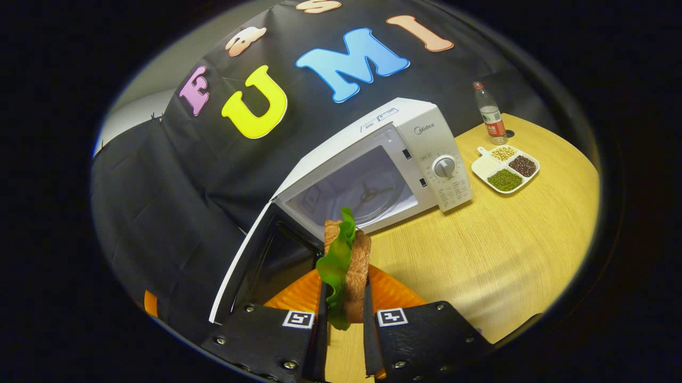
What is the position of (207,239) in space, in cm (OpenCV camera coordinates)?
(-84.0, 31.7, 77.2)

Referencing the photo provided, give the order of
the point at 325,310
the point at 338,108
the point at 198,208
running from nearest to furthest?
the point at 325,310
the point at 338,108
the point at 198,208

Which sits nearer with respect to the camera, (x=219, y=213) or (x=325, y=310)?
(x=325, y=310)

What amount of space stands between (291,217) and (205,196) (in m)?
0.857

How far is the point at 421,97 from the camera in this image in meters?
0.467

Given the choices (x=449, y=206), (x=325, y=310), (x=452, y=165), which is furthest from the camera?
(x=449, y=206)

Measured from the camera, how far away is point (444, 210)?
1.051 feet

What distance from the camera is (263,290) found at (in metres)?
0.204

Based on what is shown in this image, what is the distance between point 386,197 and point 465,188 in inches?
8.11

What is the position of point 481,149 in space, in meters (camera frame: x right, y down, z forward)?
(0.388, -0.143, 0.348)

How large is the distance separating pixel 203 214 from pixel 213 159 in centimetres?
40.3

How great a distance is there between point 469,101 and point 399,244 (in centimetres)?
64.4

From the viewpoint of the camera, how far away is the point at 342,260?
116mm

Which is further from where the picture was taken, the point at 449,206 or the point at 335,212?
the point at 335,212

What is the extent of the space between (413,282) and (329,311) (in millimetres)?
228

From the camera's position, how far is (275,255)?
0.276m

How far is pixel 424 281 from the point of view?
238 millimetres

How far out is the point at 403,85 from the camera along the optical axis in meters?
0.454

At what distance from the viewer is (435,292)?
0.208 m

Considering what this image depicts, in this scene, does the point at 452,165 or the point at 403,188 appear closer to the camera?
the point at 452,165

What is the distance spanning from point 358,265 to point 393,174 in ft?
1.185

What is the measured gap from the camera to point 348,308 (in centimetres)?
9.6

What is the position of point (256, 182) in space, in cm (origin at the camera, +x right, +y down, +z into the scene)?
(-41.8, -6.4, 74.0)
